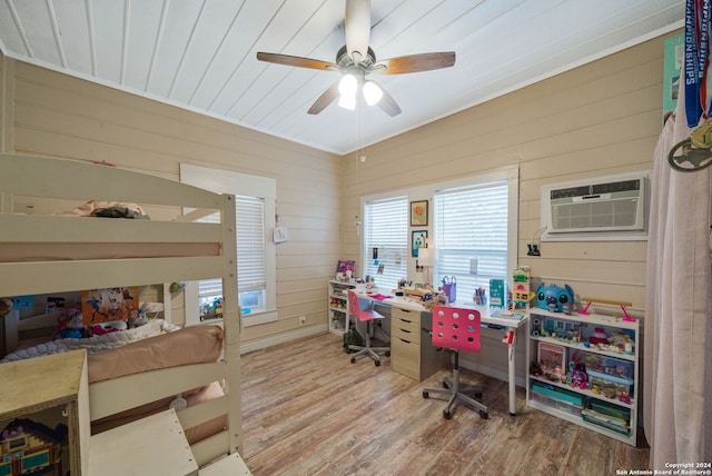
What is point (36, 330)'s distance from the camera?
1.83 m

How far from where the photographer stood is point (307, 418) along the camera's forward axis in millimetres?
2068

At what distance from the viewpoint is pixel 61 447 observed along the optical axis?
74 centimetres

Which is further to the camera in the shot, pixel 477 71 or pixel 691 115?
pixel 477 71

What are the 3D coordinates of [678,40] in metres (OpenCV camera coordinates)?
(1.99, -1.22, 1.63)

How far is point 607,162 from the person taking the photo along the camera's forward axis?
2.08 m

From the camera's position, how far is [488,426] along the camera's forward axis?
6.50ft

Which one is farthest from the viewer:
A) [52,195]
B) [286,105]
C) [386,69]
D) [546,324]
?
[286,105]

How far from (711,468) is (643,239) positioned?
1541 millimetres

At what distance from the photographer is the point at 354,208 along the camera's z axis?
4.18 metres

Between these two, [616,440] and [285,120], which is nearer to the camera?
[616,440]

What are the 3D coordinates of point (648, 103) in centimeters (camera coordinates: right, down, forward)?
(212, -98, 191)

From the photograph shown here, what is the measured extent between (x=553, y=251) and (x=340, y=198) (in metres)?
2.94

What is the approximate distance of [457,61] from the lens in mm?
2164

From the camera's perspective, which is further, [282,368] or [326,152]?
[326,152]

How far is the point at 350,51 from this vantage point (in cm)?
160

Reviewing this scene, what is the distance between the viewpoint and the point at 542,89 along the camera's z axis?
2383 mm

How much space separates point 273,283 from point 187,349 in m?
2.42

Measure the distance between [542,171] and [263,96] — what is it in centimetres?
277

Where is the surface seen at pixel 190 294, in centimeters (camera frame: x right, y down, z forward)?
(-179, 61, 286)

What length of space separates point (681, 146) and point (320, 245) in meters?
3.61

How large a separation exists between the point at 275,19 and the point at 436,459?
3.06m

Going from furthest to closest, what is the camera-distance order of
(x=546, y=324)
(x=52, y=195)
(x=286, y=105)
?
(x=286, y=105)
(x=546, y=324)
(x=52, y=195)
